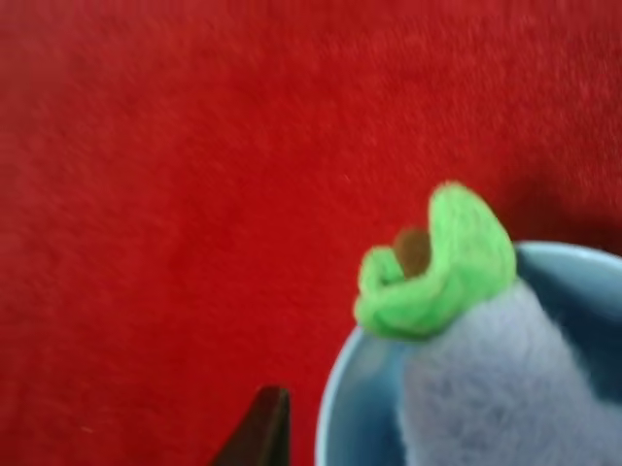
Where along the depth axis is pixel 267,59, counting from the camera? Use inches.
11.5 in

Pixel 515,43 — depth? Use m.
0.249 m

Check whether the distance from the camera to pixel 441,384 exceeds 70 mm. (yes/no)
yes

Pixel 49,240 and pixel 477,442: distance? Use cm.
23.9 cm

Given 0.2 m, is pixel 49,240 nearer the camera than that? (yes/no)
no

